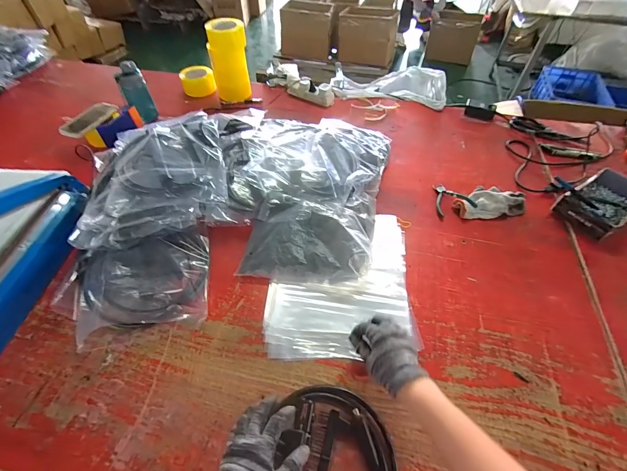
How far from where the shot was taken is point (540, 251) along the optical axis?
67.2 cm

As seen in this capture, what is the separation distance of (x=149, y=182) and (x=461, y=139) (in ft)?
2.925

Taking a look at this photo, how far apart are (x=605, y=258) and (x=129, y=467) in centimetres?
94.8

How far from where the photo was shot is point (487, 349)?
0.545 meters

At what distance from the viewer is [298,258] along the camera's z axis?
2.046 feet

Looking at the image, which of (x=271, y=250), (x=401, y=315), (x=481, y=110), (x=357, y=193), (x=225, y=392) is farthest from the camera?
(x=481, y=110)

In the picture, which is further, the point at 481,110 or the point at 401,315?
the point at 481,110

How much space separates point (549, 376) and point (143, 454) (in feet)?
2.160

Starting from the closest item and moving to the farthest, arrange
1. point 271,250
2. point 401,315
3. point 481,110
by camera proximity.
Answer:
1. point 401,315
2. point 271,250
3. point 481,110

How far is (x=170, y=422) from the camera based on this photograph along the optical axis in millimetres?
481

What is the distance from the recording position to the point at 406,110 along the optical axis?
3.541 feet

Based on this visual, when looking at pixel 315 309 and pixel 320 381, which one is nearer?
pixel 320 381

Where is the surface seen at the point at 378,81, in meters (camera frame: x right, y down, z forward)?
(0.284, -0.677, 1.345)

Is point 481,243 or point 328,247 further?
point 481,243

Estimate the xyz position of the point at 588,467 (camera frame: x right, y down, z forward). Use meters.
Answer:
(0.394, 0.332, 0.440)

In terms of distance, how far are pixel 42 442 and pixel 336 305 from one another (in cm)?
51.2

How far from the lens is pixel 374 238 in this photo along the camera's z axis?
708 mm

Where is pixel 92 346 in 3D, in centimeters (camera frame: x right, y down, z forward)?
(-40.1, 20.2, 55.8)

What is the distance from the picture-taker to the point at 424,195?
31.25 inches

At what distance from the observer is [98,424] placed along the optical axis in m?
0.480

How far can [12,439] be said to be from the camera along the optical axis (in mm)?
466

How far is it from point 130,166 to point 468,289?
78.2 centimetres

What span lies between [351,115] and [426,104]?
0.302 m
